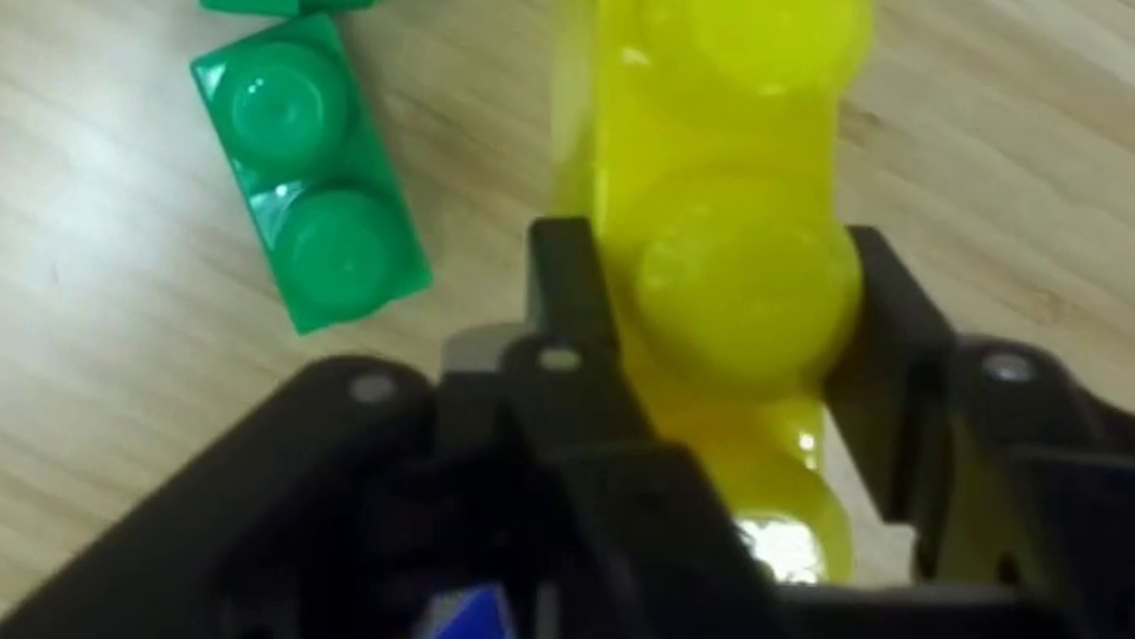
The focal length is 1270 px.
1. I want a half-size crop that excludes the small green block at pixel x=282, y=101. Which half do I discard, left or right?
left
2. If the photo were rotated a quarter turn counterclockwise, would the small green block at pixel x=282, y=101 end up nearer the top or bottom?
bottom
